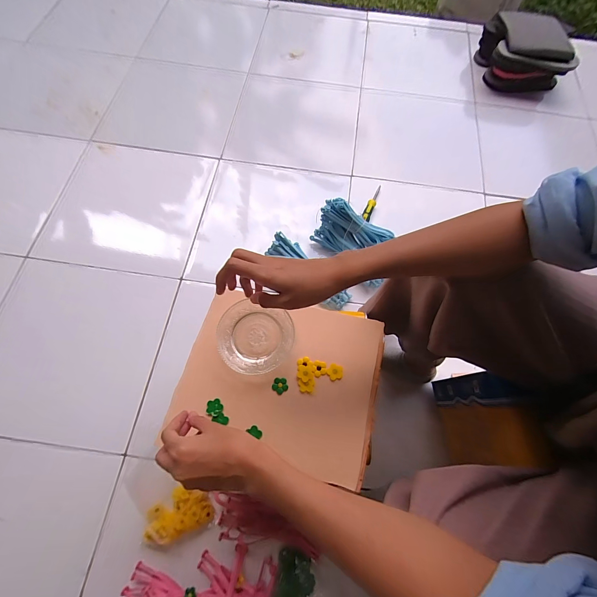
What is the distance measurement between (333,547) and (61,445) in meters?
0.637

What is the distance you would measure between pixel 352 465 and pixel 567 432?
26.6 centimetres

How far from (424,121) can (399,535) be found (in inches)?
45.87

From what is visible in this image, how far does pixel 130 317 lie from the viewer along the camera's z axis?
2.432ft

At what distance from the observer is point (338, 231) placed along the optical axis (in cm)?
73.7

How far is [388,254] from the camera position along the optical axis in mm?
310

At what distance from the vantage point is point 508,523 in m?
0.273

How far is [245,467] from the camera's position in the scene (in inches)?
12.05

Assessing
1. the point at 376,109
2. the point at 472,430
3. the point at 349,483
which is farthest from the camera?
the point at 376,109

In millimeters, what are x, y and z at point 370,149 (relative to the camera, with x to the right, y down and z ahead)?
(272, -559, 1110)

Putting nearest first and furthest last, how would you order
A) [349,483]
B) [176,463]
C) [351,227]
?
[176,463], [349,483], [351,227]

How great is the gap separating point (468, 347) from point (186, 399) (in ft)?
1.257

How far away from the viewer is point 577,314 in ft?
1.050

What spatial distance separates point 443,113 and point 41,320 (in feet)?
4.270

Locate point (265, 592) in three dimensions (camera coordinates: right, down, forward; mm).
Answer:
(-55, 511, 541)

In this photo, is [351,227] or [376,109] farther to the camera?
[376,109]

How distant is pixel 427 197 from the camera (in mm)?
838

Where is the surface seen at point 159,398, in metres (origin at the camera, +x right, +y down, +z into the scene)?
(-0.309, 0.224, 0.702)

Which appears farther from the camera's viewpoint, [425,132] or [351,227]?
[425,132]

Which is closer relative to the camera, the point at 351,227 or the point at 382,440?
the point at 382,440

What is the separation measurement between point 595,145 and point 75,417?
1.691m

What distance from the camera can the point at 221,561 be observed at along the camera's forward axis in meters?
0.563

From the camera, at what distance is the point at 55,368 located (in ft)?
2.273
